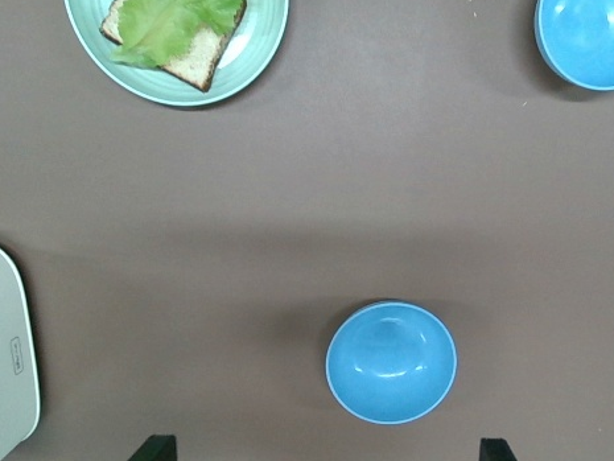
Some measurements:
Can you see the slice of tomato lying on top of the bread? It's a leaf of lettuce on top of the bread, not a slice of tomato.
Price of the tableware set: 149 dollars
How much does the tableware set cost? The tableware set costs 149 dollars.
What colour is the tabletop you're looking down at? The tabletop is a greyish brown.
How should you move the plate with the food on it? I should keep the plate level and move it slowly so the food doesn't slide off.
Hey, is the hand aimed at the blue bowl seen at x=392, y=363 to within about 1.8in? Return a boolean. false
